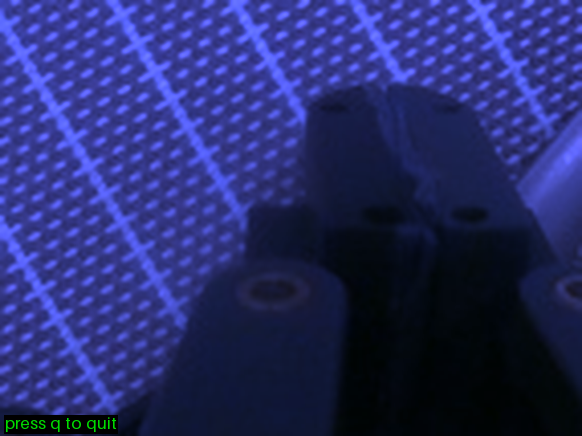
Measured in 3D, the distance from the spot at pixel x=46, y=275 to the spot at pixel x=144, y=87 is 1 inch.
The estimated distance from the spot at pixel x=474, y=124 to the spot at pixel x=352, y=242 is 1 inch.
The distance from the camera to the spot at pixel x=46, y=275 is 4 inches.
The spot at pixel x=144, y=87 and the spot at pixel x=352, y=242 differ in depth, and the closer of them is the spot at pixel x=352, y=242.
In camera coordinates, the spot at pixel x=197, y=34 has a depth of 4 inches.
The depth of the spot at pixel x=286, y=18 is 4 inches.
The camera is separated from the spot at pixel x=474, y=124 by 4 inches.
